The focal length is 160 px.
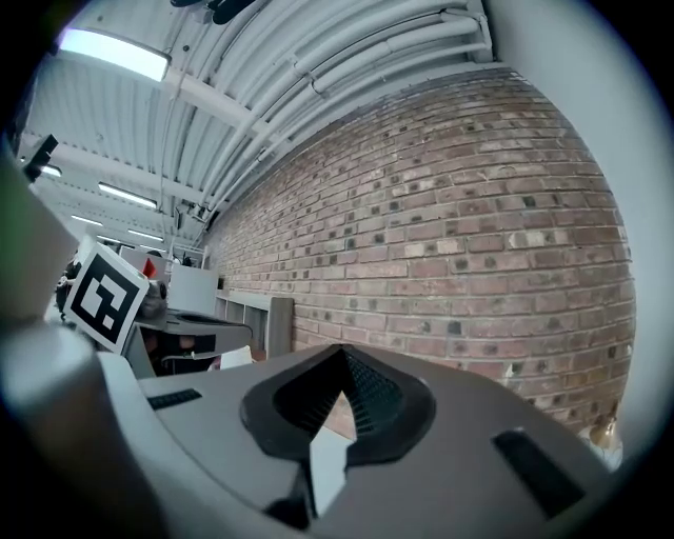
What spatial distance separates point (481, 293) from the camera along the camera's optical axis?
1.142ft

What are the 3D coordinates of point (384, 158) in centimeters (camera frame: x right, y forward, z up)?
(19.0, 60.5, 47.8)

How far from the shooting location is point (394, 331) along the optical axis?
0.470 m

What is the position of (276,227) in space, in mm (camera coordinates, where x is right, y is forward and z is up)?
(-432, 1003, 266)

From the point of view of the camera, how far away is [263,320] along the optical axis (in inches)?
33.83

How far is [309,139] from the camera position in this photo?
1.039 metres

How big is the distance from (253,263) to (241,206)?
995mm

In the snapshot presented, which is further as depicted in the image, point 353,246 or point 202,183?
point 202,183

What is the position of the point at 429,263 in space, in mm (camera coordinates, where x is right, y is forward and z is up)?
(265, 447, 13)

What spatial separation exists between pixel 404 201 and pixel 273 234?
0.840 metres

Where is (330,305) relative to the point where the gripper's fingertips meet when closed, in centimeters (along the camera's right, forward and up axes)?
(-3.8, 52.5, -10.0)

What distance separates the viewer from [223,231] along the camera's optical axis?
1.929m

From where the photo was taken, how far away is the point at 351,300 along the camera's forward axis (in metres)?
0.581

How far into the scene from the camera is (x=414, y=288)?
46.1cm

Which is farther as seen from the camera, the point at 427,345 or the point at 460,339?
the point at 427,345

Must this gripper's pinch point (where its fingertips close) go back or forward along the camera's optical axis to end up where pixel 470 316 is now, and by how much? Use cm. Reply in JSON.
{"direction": "forward", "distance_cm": 24.9}

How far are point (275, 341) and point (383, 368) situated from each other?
713mm

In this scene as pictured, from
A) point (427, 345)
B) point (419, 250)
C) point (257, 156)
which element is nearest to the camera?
point (427, 345)

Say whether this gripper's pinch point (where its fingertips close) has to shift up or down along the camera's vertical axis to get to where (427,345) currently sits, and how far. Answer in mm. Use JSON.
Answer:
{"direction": "down", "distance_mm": 174}

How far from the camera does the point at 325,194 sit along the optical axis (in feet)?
2.535

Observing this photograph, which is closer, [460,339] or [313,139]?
[460,339]

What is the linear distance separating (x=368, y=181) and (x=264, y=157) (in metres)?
1.136

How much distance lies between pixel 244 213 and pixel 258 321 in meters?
1.233

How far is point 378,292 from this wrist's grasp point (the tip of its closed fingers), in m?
0.440

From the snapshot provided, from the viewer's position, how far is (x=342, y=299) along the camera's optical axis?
0.602 m

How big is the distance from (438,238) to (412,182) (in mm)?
238

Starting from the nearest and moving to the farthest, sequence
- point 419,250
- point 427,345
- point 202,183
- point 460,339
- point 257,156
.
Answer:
point 460,339
point 427,345
point 419,250
point 257,156
point 202,183
